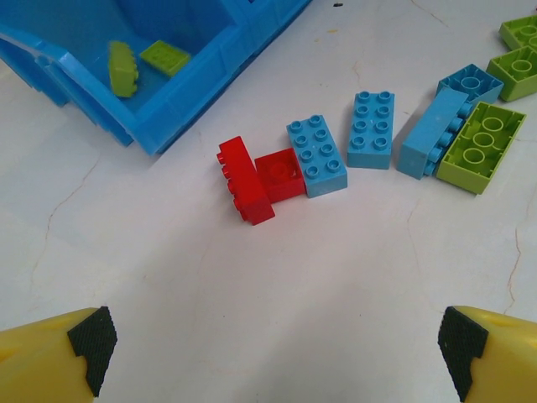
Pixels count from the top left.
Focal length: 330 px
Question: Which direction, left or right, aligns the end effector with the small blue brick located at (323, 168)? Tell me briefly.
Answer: Right!

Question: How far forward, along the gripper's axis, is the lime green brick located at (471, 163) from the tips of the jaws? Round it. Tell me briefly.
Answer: 14 centimetres from the fingertips.

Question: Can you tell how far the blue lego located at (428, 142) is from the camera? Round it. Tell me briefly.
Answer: About 22 centimetres.

